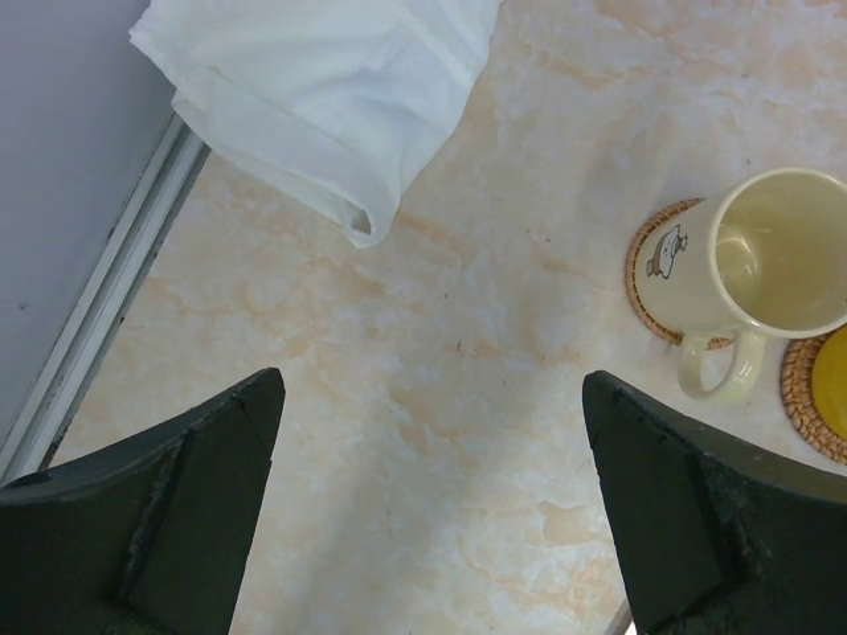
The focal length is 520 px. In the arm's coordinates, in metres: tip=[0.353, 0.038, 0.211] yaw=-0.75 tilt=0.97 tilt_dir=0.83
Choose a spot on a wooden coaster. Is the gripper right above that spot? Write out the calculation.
Wooden coaster: at (798, 360)
Going straight down, the gripper lands at: (441, 376)
Error right in the image ≈ 0.232 m
Error up in the image ≈ 0.009 m
Image right, in the arm's axes = (cos(yaw), sin(yaw)) = (cos(-0.75), sin(-0.75)) = (0.732, -0.682)
Image up, in the arm's axes = (-sin(yaw), cos(yaw)) = (0.682, 0.732)
Move = error right × image right + error up × image up = 0.232 × (0.732, -0.682) + 0.009 × (0.682, 0.732) = (0.176, -0.152) m
New position = tip + move = (0.353, 0.038) + (0.176, -0.152) = (0.529, -0.114) m
Distance to move = √(0.176² + (-0.152)²) = 0.233 m
Lined up (within 0.02 m)? 0.233 ≥ 0.02, so no
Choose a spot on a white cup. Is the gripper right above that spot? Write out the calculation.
White cup: at (745, 267)
Going straight down, the gripper lands at: (441, 376)
Error right in the image ≈ 0.198 m
Error up in the image ≈ 0.070 m
Image right, in the arm's axes = (cos(yaw), sin(yaw)) = (cos(-0.75), sin(-0.75)) = (0.732, -0.682)
Image up, in the arm's axes = (-sin(yaw), cos(yaw)) = (0.682, 0.732)
Move = error right × image right + error up × image up = 0.198 × (0.732, -0.682) + 0.070 × (0.682, 0.732) = (0.193, -0.084) m
New position = tip + move = (0.353, 0.038) + (0.193, -0.084) = (0.546, -0.046) m
Distance to move = √(0.193² + (-0.084)²) = 0.210 m
Lined up (within 0.02 m)? 0.210 ≥ 0.02, so no
